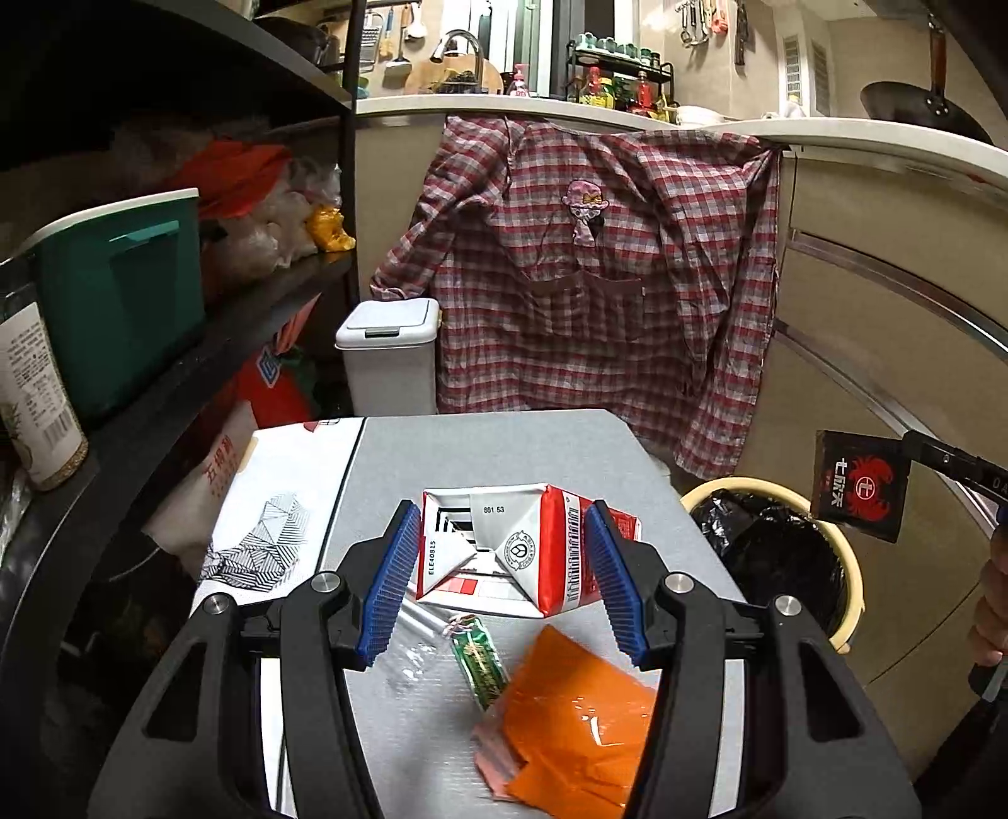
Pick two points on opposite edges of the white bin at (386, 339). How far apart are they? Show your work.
Physical size ≈ 17.6 cm
Edges: (343, 358), (434, 356)
Size in the image = √((434 − 343)² + (358 − 356)²) = 91 px
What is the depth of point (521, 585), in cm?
10.7
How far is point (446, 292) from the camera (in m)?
0.850
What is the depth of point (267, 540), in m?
0.300
